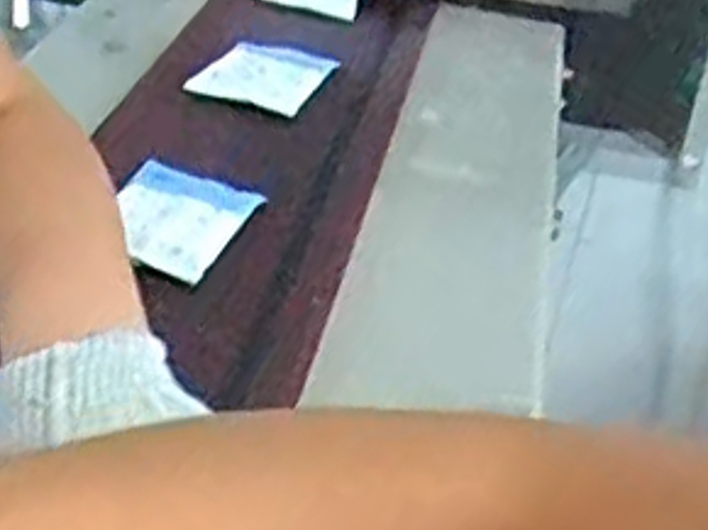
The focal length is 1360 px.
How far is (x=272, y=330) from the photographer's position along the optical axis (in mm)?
1053

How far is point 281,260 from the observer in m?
1.05

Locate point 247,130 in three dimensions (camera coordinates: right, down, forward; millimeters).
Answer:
(-81, -102, 1028)

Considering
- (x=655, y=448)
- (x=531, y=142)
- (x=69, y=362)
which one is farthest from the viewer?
(x=531, y=142)

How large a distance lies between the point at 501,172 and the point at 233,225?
2.516ft

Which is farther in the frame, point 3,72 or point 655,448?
point 3,72

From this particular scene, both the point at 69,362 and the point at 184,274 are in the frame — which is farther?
the point at 184,274

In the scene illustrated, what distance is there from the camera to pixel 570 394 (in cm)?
163.9

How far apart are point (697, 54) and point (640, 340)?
31.7cm

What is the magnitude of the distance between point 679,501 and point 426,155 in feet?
4.04

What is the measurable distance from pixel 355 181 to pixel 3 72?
46.1 centimetres

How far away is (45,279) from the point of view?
519 millimetres

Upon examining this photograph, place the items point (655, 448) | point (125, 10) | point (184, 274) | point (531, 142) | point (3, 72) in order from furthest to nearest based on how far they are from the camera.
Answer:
point (531, 142) > point (125, 10) > point (184, 274) > point (3, 72) > point (655, 448)

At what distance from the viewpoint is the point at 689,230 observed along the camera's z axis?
4.985ft

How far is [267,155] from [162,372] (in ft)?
1.78

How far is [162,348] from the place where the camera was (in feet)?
1.66

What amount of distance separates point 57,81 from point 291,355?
0.40 meters

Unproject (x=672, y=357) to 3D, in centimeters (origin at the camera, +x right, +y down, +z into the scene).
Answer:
(34.9, 10.2, 155.6)

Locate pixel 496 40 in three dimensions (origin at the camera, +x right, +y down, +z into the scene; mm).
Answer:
(141, -225, 1383)

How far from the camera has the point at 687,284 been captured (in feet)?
4.95

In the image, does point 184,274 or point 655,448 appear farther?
point 184,274

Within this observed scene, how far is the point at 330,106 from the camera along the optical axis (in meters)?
1.07

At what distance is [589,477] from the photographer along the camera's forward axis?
344 millimetres
